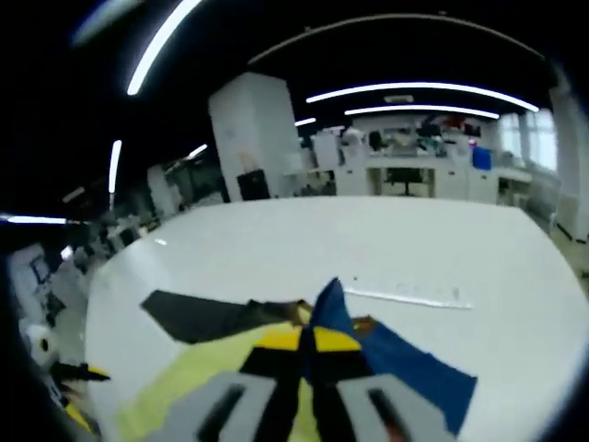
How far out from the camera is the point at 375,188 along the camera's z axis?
2400mm

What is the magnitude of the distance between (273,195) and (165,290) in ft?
8.00

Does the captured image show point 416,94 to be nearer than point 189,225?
No

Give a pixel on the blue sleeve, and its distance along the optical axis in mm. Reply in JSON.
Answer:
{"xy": [405, 374], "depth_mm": 171}

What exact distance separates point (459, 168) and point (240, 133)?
291.1cm

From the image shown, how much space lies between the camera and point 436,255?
14.39 inches

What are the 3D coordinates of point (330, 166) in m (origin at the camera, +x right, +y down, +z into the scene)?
(0.347, -0.870, 2.276)

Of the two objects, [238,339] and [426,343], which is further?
[238,339]

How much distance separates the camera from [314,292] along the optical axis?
0.36m

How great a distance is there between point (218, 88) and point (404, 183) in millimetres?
3531

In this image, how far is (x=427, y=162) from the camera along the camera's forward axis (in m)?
1.62

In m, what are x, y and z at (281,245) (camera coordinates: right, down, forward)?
(-0.064, 0.027, 0.564)

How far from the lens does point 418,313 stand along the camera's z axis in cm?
25.2

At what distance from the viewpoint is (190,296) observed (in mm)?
401

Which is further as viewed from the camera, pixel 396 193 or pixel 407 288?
pixel 396 193

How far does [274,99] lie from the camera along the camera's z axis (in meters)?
2.60

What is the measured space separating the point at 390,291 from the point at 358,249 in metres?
0.17

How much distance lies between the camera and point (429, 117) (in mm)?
3888
